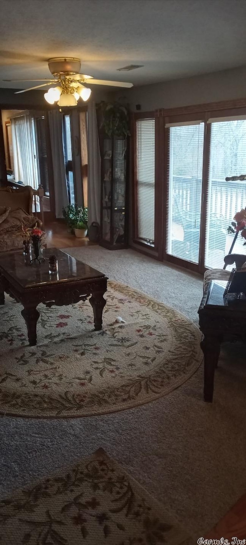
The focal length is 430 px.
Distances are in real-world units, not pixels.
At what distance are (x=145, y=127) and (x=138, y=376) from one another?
411 centimetres

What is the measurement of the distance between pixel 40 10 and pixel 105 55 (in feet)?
4.72

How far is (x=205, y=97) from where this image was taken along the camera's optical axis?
4863 millimetres

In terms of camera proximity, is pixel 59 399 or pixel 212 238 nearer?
pixel 59 399

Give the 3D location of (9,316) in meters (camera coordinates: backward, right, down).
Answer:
(-4.18, -1.10, 0.43)

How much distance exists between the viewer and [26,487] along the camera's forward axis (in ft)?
6.86

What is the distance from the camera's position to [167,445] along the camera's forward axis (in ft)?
7.80

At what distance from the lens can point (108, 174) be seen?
268 inches

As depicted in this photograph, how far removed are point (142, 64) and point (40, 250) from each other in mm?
2098

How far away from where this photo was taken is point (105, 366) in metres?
3.22

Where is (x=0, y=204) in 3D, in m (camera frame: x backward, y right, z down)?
(-6.21, -1.77, -0.99)

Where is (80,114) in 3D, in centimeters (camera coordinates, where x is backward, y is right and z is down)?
(-829, -81, -305)

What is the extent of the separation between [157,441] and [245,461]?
476 millimetres

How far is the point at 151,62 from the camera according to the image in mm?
4121

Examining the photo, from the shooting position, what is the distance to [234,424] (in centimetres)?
254

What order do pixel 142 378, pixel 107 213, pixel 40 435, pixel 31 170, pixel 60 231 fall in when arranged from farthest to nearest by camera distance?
1. pixel 31 170
2. pixel 60 231
3. pixel 107 213
4. pixel 142 378
5. pixel 40 435

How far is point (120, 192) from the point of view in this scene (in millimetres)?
6715

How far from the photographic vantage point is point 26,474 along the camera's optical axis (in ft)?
7.16

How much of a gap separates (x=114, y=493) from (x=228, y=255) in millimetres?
2571

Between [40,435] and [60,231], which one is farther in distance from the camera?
[60,231]

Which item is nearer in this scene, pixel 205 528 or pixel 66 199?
pixel 205 528

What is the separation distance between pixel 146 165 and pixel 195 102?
4.47 feet

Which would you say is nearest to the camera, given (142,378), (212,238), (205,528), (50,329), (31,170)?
(205,528)
